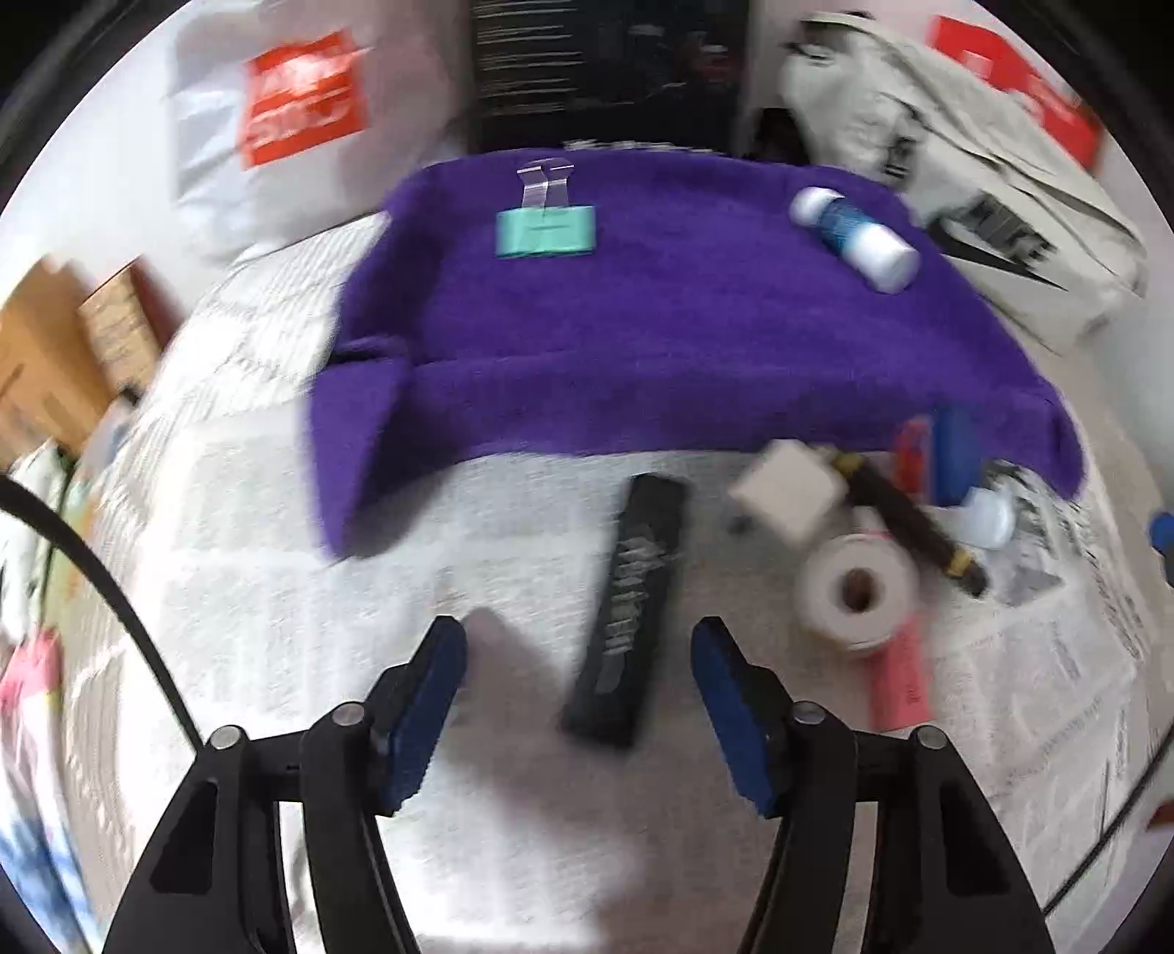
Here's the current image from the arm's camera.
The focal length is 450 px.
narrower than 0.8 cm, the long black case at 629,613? nope
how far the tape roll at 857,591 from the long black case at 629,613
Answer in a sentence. The segment joining the tape roll at 857,591 and the long black case at 629,613 has a length of 6.5 cm.
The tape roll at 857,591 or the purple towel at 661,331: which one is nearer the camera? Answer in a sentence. Weighing the tape roll at 857,591 against the purple towel at 661,331 for camera distance, the nearer is the tape roll.
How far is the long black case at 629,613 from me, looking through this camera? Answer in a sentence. The long black case at 629,613 sits 11.7 cm from the camera.
